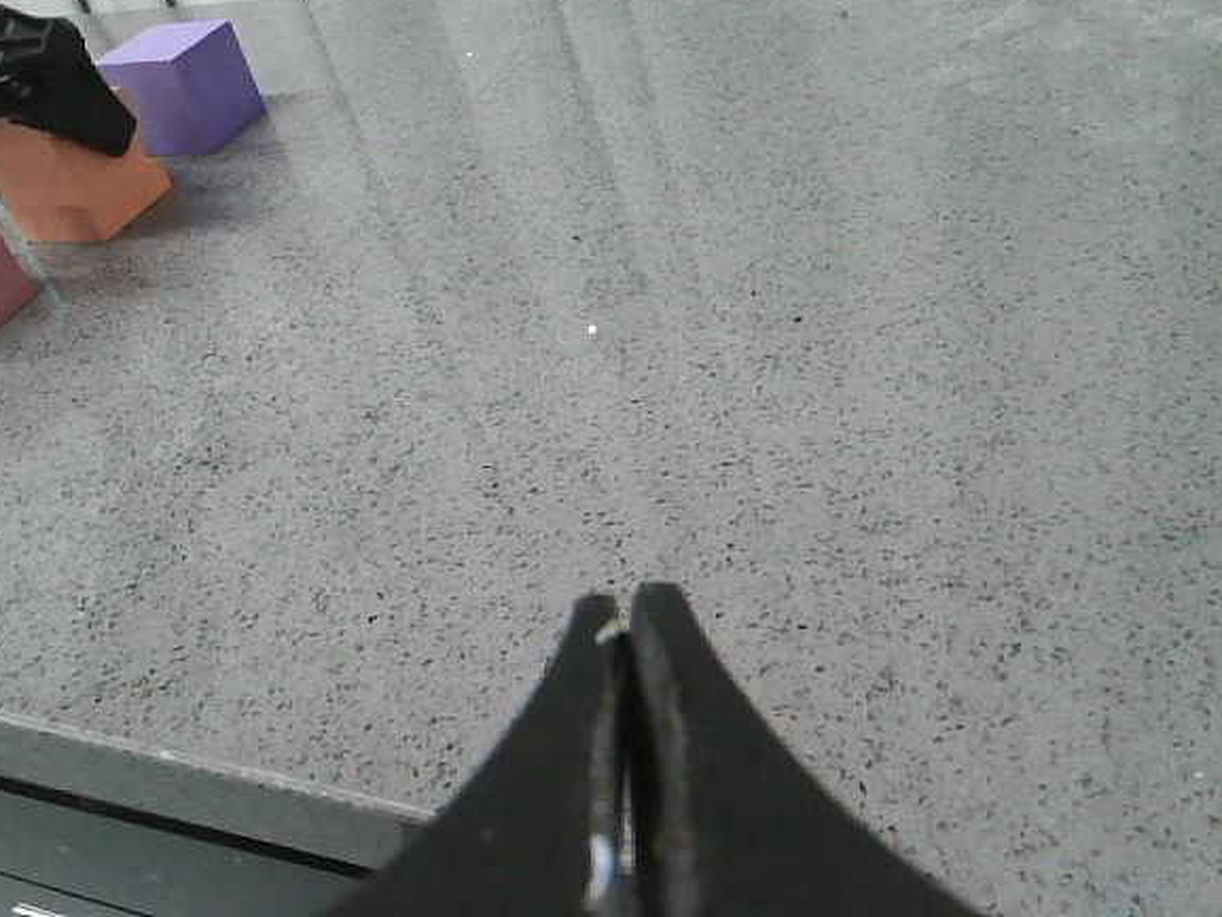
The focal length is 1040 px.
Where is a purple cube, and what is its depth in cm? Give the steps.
Pixel: (187, 79)
Endpoints: (152, 26), (222, 142)
Size in pixels = √((222 - 152)² + (142 - 26)²) = 135 px
Real size ≈ 8.4 cm
Depth = focal length · real size / size in pixels = 1040 · 8.4 / 135 = 64.7 cm
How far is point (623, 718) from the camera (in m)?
0.089
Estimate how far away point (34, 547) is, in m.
0.380
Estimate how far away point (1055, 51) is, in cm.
53.8
